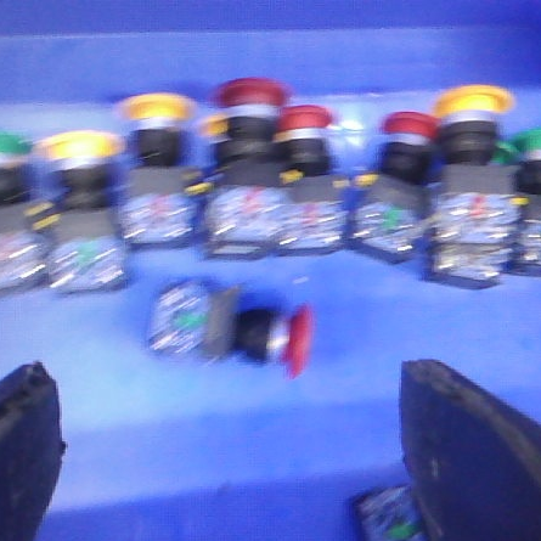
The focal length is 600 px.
| wrist-cam fingertip alignment to the blue crate located at <209, 473> | left: 0.7 cm, then down: 12.5 cm |
| fingertip plane to the blue crate located at <209, 473> | 14.2 cm |
